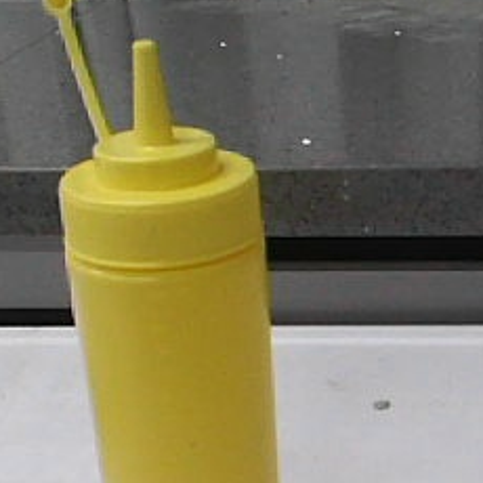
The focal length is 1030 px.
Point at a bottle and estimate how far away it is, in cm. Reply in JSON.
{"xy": [160, 211], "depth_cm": 29.9}
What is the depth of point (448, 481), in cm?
45.6
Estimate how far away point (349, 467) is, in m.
0.47
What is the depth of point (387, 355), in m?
0.56
